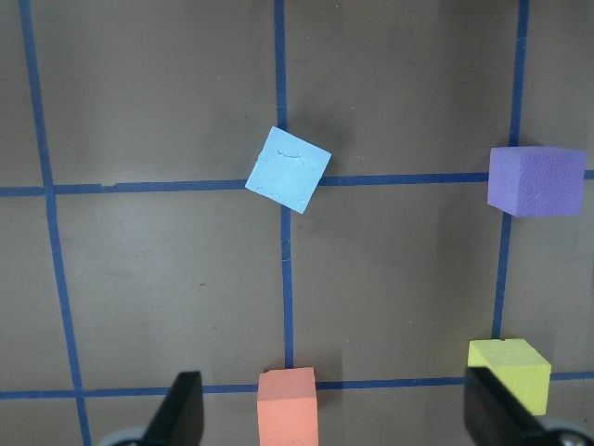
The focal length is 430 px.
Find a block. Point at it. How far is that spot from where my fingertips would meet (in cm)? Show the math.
Where the fingertips would meet: pixel (331, 381), depth ≈ 16.0 cm
Block: pixel (535, 181), depth ≈ 38.8 cm
Ahead = object depth - fingertip depth = 38.8 - 16.0 = 22.8 cm
Right of the fingertips ≈ 20.0 cm
Down from the fingertips ≈ -9.5 cm
Total distance = √(ahead² + right² + down²) = √(22.8² + 20.0² + (-9.5)²) = 31.8 cm
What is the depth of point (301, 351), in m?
0.491
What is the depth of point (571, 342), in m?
0.495
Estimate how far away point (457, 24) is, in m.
0.415
